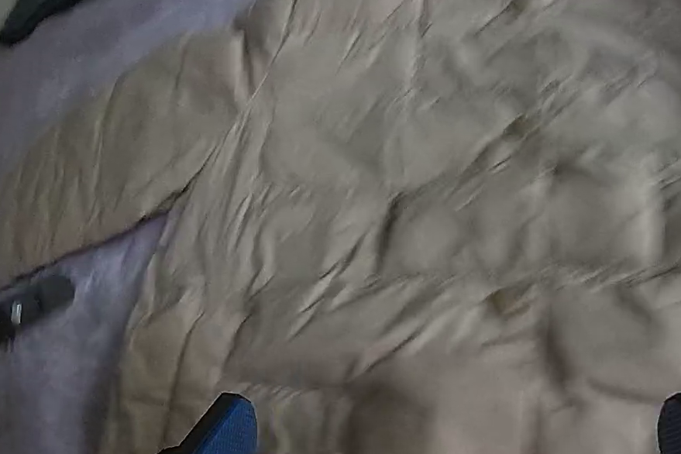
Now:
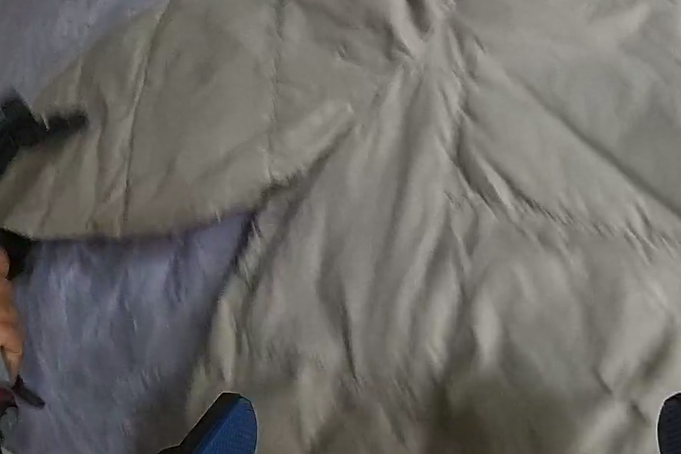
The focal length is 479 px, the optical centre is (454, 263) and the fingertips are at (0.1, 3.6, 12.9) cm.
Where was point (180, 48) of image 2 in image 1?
[123, 116]
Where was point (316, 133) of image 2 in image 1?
[196, 159]
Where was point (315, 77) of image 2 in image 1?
[195, 126]
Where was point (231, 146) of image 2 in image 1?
[153, 173]
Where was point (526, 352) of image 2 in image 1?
[284, 261]
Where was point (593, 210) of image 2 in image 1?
[326, 179]
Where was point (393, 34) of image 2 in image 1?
[234, 94]
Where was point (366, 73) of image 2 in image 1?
[220, 120]
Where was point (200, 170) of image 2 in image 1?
[136, 191]
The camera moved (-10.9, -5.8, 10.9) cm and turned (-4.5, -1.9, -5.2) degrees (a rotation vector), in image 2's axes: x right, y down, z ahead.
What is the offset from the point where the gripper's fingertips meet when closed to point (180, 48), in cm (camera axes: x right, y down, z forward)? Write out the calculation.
Match in image 1: (123, 116)
Lens distortion: too large to triangulate
Estimated depth ≈ 21.0 cm
Right of the camera ≈ -15.0 cm
Down from the camera ≈ -11.7 cm
Offset = (right, down, depth) − fingertips = (-15.0, -11.7, 21.0) − (0.1, 3.6, 12.9) = (-15.1, -15.3, 8.1) cm
Would the fingertips close on that exact spot? no
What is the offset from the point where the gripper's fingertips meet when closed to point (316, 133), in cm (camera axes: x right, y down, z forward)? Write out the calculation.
Match in image 1: (196, 159)
Lens distortion: too large to triangulate
Estimated depth ≈ 18.6 cm
Right of the camera ≈ -5.7 cm
Down from the camera ≈ -5.3 cm
Offset = (right, down, depth) − fingertips = (-5.7, -5.3, 18.6) − (0.1, 3.6, 12.9) = (-5.8, -8.9, 5.7) cm
Would the fingertips close on that exact spot? no
